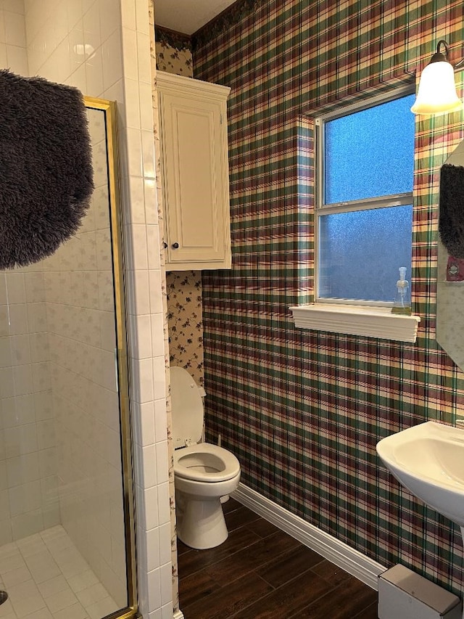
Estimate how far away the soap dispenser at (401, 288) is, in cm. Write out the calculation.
Endpoints: (401, 266), (401, 315)
Physical span ~ 20.4 cm
Span in pixels = 315 - 266 = 49 px
Focal length ~ 470 px
Distance from the camera = focal length * physical span / span in pixels = 470 * 20.4 / 49 = 195.7 cm
